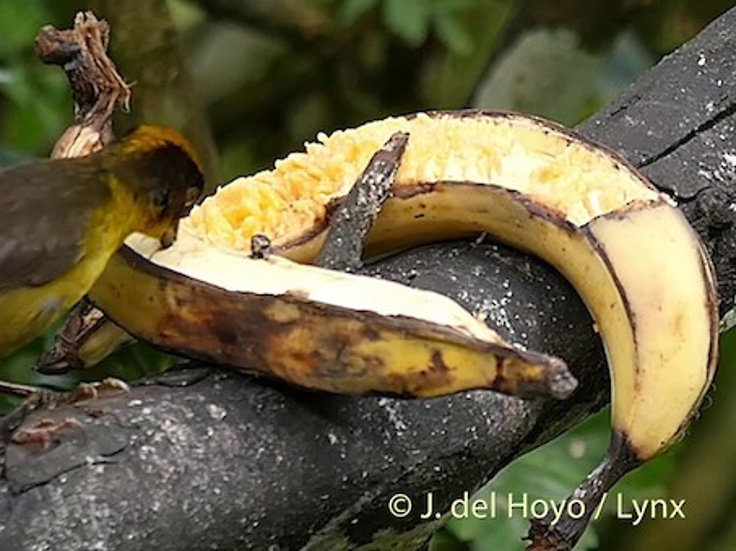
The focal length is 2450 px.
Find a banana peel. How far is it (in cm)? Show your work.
Pixel: (316, 324)
Endpoints: (98, 285), (575, 382)
Apparent size = √((575 - 98)² + (382 - 285)²) = 487 px
True size ≈ 15.0 cm
Depth = focal length · true size / apparent size = 2450 · 15.0 / 487 = 75.5 cm
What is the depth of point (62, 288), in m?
0.742
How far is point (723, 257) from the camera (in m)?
0.887
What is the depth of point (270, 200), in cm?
86.9
